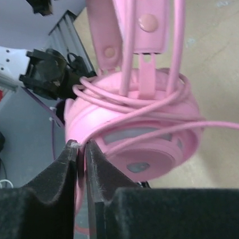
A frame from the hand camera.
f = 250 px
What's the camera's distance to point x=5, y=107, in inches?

About 32.3 in

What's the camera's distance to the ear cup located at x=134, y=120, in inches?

About 6.4 in

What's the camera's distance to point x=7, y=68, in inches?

About 16.5 in

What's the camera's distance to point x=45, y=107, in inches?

About 24.7 in

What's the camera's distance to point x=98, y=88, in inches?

About 6.6 in

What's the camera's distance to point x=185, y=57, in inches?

About 16.4 in

